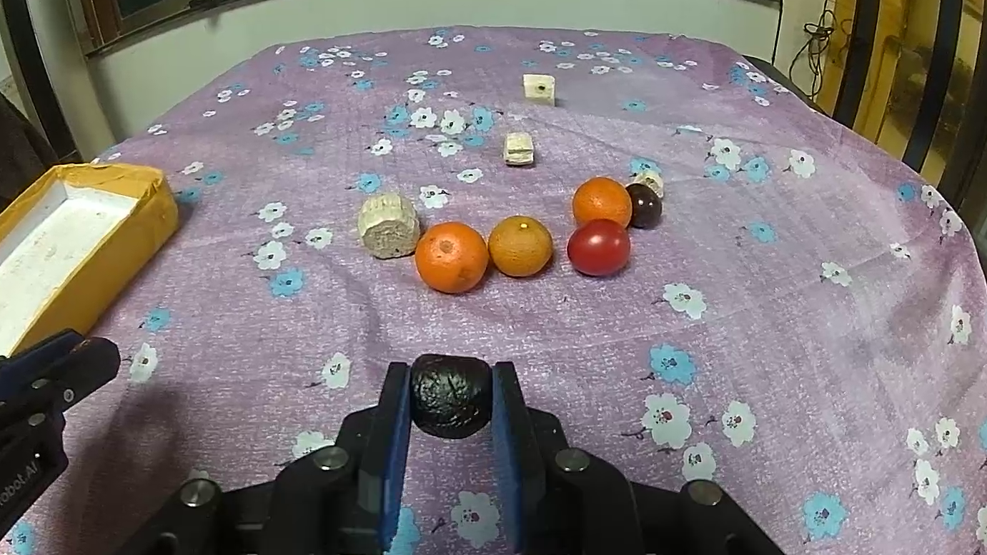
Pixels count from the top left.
From the camera's view, is the claim 'the red tomato-like fruit at <601, 244> is not left of the black wrinkled fruit at <450, 389>' mistaken? no
Which way, left or right in the camera's view, would the orange fruit at <450, 257> move if kicked on the side turned toward the red tomato-like fruit at <601, 244>? left
Adding atmospheric haze in post, where far objects fade toward gray, which of the black wrinkled fruit at <450, 389> or the orange fruit at <450, 257> would fade more toward gray? the orange fruit
Imagine walking toward the camera from a point far beyond both objects along its line of sight. Which would you reach second, the orange fruit at <450, 257> or the black wrinkled fruit at <450, 389>? the black wrinkled fruit
